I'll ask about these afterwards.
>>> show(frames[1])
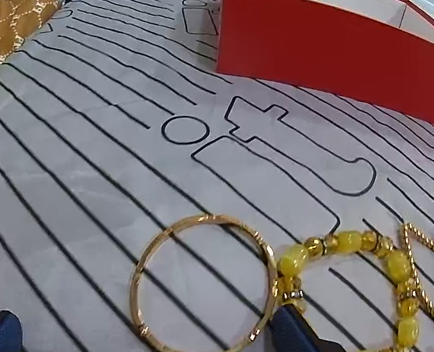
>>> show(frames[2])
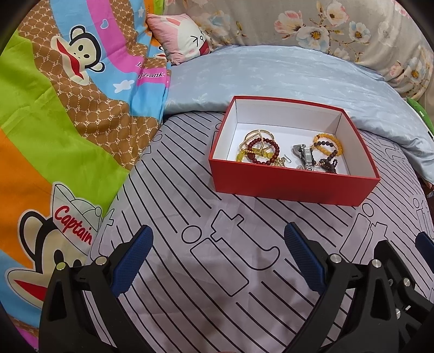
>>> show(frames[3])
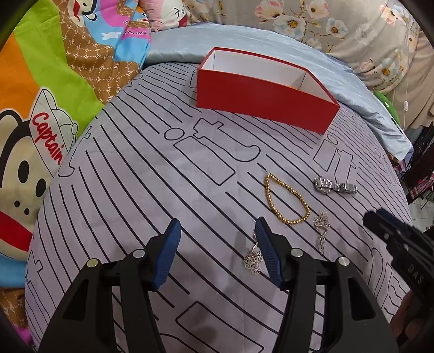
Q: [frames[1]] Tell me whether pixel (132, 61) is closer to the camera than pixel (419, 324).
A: no
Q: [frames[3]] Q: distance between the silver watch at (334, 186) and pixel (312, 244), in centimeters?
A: About 9.0 centimeters.
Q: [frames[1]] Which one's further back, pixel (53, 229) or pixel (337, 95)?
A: Pixel (337, 95), by depth.
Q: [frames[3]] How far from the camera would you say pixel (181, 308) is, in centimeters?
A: Looks like 10.3 centimeters.
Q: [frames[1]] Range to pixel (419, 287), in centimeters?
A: Around 13.1 centimeters.
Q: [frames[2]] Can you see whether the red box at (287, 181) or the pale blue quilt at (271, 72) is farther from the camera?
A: The pale blue quilt is further away.
